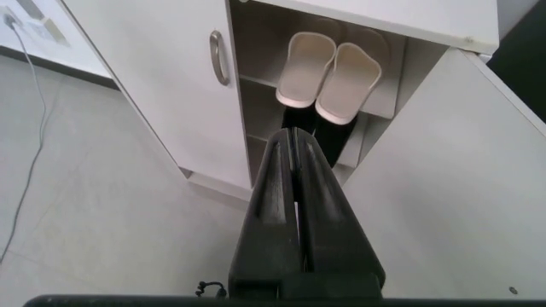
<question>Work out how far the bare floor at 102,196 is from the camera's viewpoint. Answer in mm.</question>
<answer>1089 millimetres</answer>
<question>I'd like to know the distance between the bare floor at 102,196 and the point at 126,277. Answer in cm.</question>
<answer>32.5 centimetres</answer>
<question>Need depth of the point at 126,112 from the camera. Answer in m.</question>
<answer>1.213 metres</answer>
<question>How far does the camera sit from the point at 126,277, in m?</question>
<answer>0.995 metres</answer>
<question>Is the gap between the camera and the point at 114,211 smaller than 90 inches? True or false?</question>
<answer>true</answer>
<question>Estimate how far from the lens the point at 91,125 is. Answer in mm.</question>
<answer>1207 millimetres</answer>
